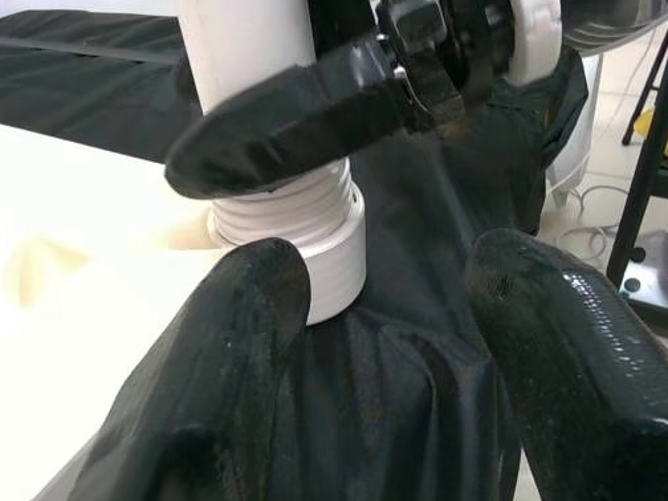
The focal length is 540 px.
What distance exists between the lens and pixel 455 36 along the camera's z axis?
0.126 m

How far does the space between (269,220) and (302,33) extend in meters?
0.058

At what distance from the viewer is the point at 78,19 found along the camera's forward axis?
585 mm

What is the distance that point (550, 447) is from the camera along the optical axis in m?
0.069

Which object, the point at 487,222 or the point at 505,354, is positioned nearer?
the point at 505,354

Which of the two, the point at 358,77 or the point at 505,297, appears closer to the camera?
the point at 505,297

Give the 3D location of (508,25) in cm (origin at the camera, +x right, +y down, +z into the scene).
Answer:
(4.1, -5.3, 12.4)

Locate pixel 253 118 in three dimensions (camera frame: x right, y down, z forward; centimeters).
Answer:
(-2.0, -3.2, 13.2)

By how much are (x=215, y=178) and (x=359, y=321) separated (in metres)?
0.079

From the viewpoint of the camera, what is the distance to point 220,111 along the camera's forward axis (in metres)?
0.138

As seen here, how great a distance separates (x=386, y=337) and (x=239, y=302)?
12.6cm

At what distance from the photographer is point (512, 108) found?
338mm

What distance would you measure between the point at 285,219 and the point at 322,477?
7.7cm

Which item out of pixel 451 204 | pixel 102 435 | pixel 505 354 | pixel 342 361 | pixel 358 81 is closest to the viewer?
pixel 102 435

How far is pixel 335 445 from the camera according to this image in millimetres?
162

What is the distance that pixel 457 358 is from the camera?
0.595 ft

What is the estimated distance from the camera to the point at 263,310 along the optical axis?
0.074m

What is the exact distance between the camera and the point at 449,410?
169 mm

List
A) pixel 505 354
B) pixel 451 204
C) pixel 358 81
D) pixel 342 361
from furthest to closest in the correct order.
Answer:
pixel 451 204 > pixel 342 361 > pixel 358 81 > pixel 505 354

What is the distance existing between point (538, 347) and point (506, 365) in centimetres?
1.5

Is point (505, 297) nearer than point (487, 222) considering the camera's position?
Yes

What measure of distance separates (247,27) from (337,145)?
41mm

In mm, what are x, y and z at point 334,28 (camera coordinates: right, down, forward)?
(0, -67, 162)
